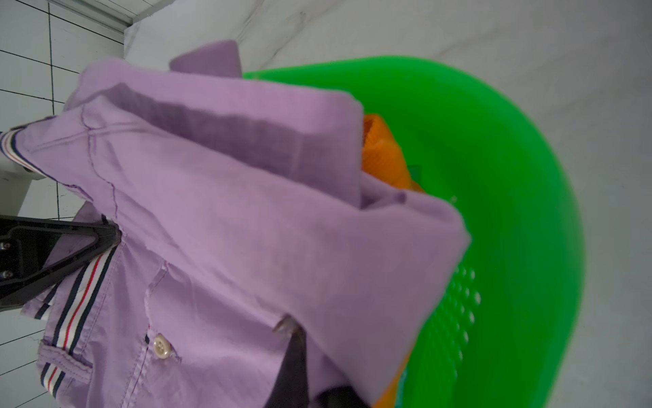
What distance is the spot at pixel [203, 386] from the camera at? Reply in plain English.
The image puts the spot at pixel [203, 386] at a depth of 14.1 cm.
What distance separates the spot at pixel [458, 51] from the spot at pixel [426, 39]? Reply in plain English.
The Euclidean distance from the spot at pixel [458, 51] to the spot at pixel [426, 39] measures 2.3 cm.
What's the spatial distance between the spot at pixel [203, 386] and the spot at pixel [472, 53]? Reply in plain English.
Going straight from the spot at pixel [203, 386] to the spot at pixel [472, 53] covers 25.6 cm.
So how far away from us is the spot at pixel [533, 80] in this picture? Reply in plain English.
The estimated depth of the spot at pixel [533, 80] from the camera is 12.7 cm.
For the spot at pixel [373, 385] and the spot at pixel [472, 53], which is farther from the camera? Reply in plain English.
Measured from the camera, the farther of the spot at pixel [373, 385] and the spot at pixel [472, 53] is the spot at pixel [472, 53].
